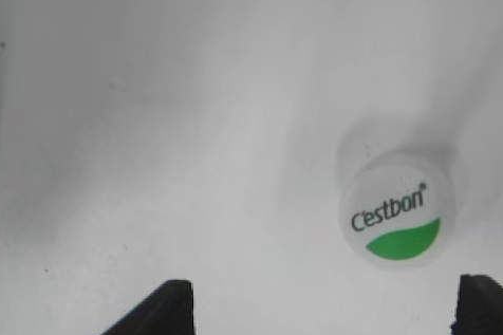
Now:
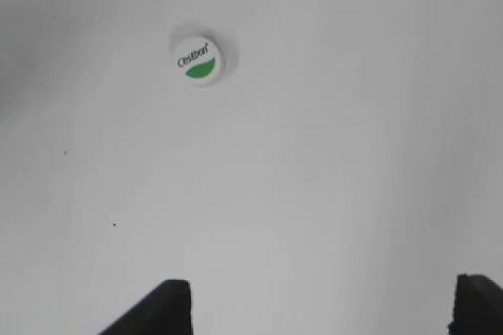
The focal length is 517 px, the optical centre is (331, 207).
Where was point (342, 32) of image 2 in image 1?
out of view
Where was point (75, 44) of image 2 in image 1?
[152, 150]
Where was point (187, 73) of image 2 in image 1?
[369, 248]
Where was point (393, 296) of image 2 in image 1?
out of view
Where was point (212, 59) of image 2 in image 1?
[432, 225]
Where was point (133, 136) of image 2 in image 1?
[254, 332]
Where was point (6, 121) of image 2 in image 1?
[47, 269]
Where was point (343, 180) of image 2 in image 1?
out of view
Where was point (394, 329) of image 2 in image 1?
out of view
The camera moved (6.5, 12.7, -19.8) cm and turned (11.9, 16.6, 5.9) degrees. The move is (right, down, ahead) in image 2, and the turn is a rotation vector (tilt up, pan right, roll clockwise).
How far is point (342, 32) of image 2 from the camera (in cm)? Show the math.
Same point in image 1: out of view, so can't triangulate
Depth by eye ≈ 34.1 cm
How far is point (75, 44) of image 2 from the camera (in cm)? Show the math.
Same point in image 1: (152, 150)
Lens distortion: small
Corrected for the turn = (152, 150) rotated by (-11.9, -16.6, -5.9) degrees = (-42, 288)
Shift in y = 288 - 44 = 244 px
Pixels from centre = 288 - 207 = 81 px
Depth = (focal length · move down - pixels from centre · move ahead) / shift = (517 · 12.7 - 81 · (-19.8)) / 244 = (6565.9 - (-1603.8)) / 244 = 8169.7 / 244 = 33.5 cm
